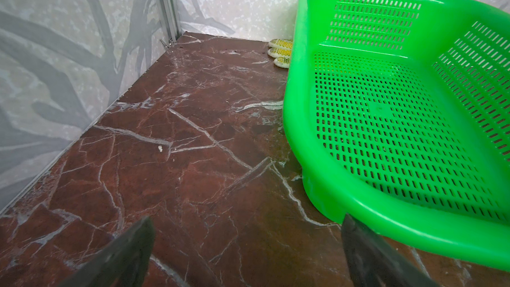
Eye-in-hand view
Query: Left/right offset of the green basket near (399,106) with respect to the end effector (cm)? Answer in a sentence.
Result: Seen from the wrist camera, the green basket near (399,106) is offset from the fingertips by 21.6 centimetres right.
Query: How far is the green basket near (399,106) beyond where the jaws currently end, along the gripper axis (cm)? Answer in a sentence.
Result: In the pointing direction, the distance still to close between the jaws and the green basket near (399,106) is 18.0 centimetres.
